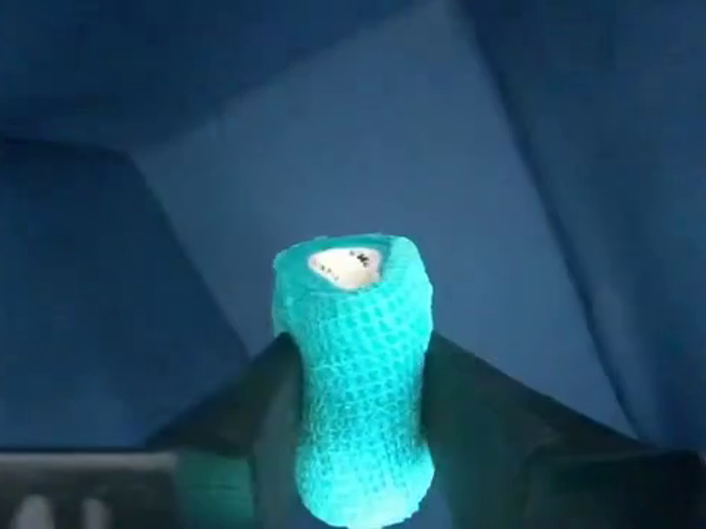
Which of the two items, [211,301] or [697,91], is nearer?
[697,91]

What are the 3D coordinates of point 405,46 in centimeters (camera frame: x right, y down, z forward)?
(2.7, -11.5, 25.4)

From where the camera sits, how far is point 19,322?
0.130 metres

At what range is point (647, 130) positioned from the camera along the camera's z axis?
0.667ft

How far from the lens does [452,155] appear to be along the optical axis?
27.3 cm

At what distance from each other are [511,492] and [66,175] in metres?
0.193

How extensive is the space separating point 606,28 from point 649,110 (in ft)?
0.119

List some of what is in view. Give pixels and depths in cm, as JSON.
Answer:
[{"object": "green wrapped bandage roll", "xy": [355, 384], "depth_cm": 9.1}]

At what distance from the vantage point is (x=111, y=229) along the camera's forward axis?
0.197m

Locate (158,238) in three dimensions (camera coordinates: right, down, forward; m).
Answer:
(-0.099, -0.013, 0.235)

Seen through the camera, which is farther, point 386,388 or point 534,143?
point 534,143

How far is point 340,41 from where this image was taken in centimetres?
24.5

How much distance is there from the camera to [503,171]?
0.280 m

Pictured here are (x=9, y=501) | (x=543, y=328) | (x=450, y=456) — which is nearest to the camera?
(x=9, y=501)

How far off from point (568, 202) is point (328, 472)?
22.4 cm

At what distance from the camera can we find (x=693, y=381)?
0.257 meters

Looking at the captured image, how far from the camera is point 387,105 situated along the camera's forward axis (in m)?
0.260

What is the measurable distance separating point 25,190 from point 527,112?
0.233 m
